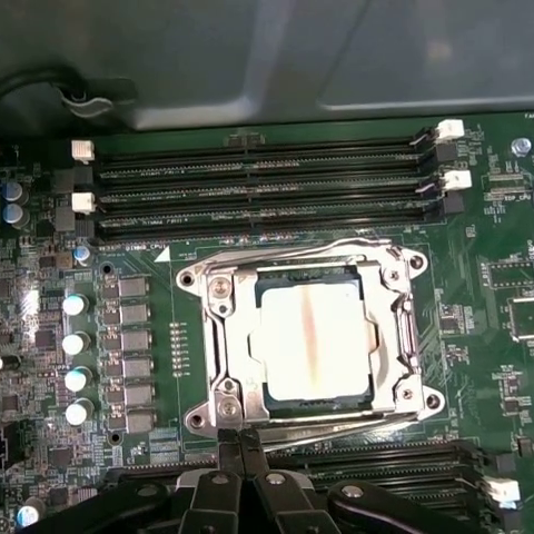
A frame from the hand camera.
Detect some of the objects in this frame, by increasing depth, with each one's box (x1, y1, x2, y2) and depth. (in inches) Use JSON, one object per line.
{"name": "silver cylindrical capacitor", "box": [16, 497, 46, 528], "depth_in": 6.3}
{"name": "silver cylindrical capacitor", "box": [66, 398, 95, 426], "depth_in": 6.4}
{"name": "silver cylindrical capacitor", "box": [65, 366, 92, 393], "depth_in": 6.5}
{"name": "silver cylindrical capacitor", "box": [62, 332, 91, 356], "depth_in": 6.5}
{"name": "silver cylindrical capacitor", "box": [62, 294, 89, 316], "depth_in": 6.6}
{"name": "silver cylindrical capacitor", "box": [72, 245, 91, 265], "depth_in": 6.7}
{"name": "silver cylindrical capacitor", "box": [2, 204, 30, 229], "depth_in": 6.8}
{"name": "silver cylindrical capacitor", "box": [1, 181, 29, 206], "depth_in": 6.8}
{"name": "black memory slot", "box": [96, 202, 441, 244], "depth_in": 7.0}
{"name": "black memory slot", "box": [98, 161, 427, 195], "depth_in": 7.0}
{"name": "black memory slot", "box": [100, 138, 417, 172], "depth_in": 7.1}
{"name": "black memory slot", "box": [101, 184, 422, 218], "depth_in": 7.1}
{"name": "black memory slot", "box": [99, 158, 421, 194], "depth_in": 7.1}

